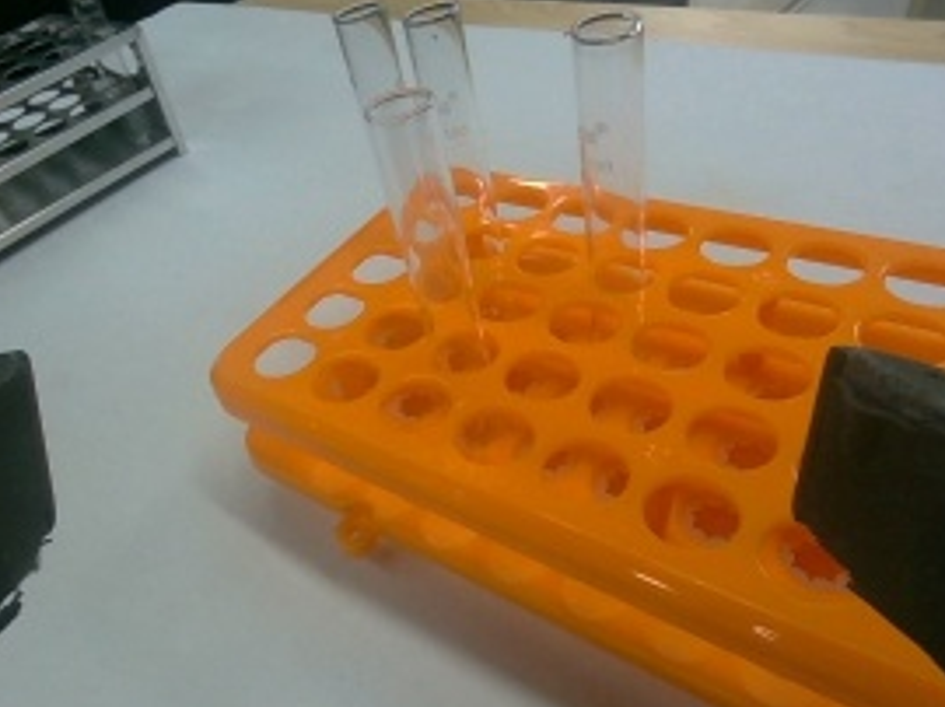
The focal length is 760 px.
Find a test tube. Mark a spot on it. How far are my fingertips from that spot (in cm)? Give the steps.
Where the fingertips would meet: pixel (426, 439), depth ≈ 11.2 cm
Test tube: pixel (607, 36), depth ≈ 16.1 cm
Ahead = object depth - fingertip depth = 16.1 - 11.2 = 4.9 cm
Right of the fingertips ≈ 4.3 cm
Down from the fingertips ≈ -8.2 cm
Total distance = √(ahead² + right² + down²) = √(4.9² + 4.3² + (-8.2)²) = 10.5 cm
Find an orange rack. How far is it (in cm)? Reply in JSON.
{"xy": [572, 460], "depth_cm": 17.1}
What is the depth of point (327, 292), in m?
0.231
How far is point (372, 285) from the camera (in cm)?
22.9
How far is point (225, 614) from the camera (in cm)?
21.3
